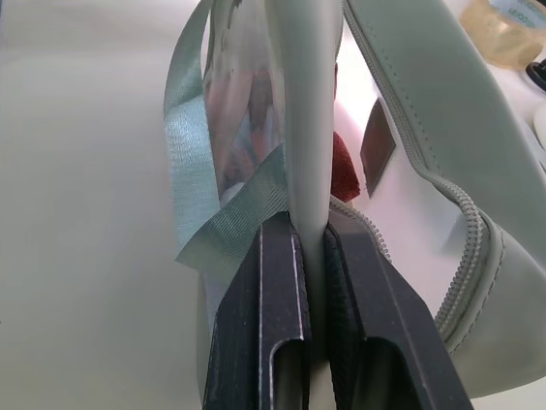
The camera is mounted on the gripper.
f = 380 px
What distance separates the spot at 208,167 from the camera, in inches? Roughly is fine. Leave out the unit.
7
Figure out whether the spot at 492,250 or the spot at 516,43 is nearer the camera.
spot at 492,250
Q: distance between the spot at 208,167 and the spot at 265,246, in inches? Roughly is fine. Leave out the unit.
4
closer to camera: the spot at 265,246 or the spot at 396,96?
spot at 265,246
Identify whichever of the spot at 3,43 and the spot at 315,22 lies farther from the camera.
spot at 3,43
Say how far the spot at 492,250 is from the spot at 3,43. Give it in inches. Roughly is fine. Leave out the unit.
14
